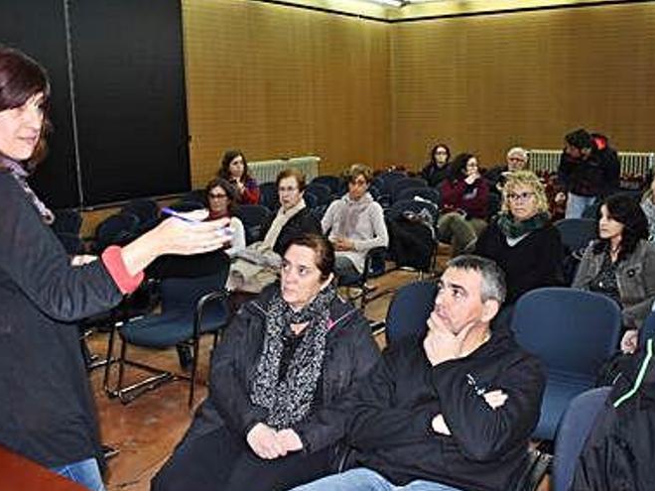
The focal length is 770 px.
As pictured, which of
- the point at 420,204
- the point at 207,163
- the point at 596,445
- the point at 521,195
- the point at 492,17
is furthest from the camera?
the point at 492,17

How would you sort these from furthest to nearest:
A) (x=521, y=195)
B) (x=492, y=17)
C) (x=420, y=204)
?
1. (x=492, y=17)
2. (x=420, y=204)
3. (x=521, y=195)

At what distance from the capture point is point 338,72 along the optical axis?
11461 millimetres

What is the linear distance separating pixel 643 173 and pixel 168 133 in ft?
20.9

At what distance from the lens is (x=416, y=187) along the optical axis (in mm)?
8350

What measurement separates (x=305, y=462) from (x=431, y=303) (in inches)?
46.9

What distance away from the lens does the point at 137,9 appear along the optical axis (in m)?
8.21

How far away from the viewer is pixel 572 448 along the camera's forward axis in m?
2.18

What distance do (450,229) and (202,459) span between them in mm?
4820

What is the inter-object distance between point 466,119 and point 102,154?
6169 mm

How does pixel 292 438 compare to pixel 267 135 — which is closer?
pixel 292 438

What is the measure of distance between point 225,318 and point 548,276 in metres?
1.94

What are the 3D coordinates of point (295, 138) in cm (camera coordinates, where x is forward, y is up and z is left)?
(1067, 149, 45)

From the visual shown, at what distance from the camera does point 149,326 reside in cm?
452

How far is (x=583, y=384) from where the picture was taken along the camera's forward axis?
333 cm

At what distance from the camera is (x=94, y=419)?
1.66m

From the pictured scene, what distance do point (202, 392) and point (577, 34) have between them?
28.0 ft

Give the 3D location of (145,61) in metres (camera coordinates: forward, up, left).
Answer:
(8.34, 1.99, 1.97)

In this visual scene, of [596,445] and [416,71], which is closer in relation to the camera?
[596,445]

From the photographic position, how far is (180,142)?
8828 millimetres

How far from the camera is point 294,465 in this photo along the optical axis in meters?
2.66

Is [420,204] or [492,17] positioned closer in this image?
[420,204]

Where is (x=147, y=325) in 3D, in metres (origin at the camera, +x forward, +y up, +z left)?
(4.54, -0.47, 1.06)
